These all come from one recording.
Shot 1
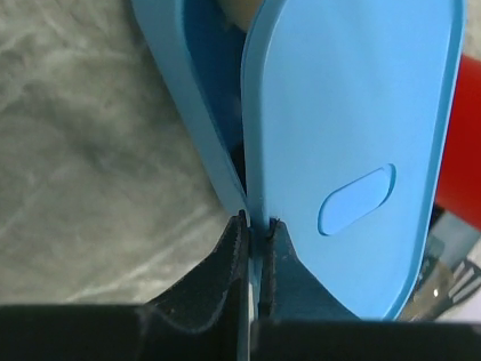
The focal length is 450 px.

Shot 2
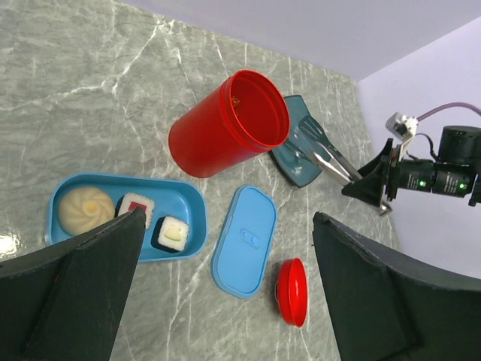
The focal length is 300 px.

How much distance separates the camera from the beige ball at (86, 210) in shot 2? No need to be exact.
32 cm.
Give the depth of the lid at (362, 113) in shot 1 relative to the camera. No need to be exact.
15 cm.
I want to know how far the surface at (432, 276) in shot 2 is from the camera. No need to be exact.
7 cm.
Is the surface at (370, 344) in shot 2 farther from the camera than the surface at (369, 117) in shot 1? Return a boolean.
False
